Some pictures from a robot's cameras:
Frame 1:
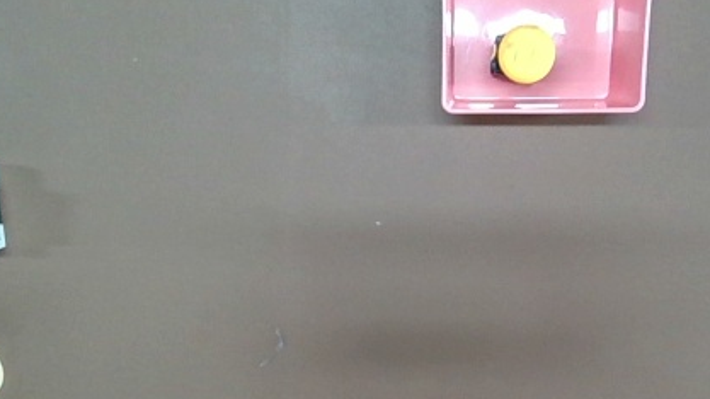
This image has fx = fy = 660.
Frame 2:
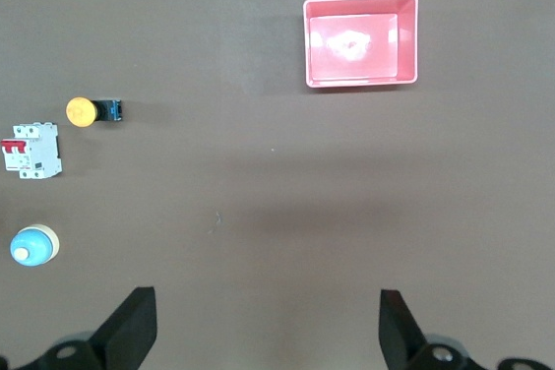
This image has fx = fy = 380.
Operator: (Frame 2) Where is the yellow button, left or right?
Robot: Left
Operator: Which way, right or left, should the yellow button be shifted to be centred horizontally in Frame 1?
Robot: Left
